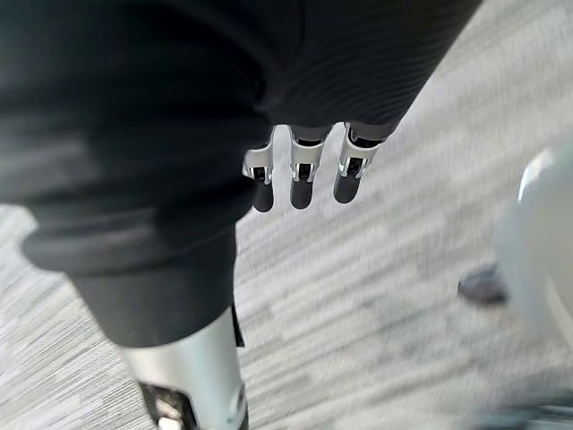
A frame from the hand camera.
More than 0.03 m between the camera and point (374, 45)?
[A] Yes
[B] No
A
